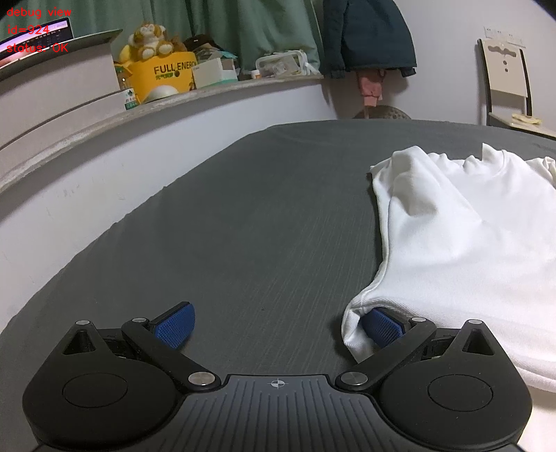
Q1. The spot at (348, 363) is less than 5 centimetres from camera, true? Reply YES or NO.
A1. NO

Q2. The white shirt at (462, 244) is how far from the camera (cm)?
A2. 15.9

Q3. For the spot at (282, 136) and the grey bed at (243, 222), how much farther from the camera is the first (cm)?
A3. 30.2

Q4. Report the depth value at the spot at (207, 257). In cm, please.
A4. 21.3

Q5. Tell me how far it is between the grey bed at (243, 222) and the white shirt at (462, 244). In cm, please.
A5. 19.9

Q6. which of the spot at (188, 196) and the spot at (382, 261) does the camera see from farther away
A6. spot at (188, 196)

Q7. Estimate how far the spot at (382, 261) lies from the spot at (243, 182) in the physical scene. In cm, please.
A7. 23.4

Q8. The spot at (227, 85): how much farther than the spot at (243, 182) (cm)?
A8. 16.8

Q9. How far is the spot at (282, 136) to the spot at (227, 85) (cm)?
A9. 18.1

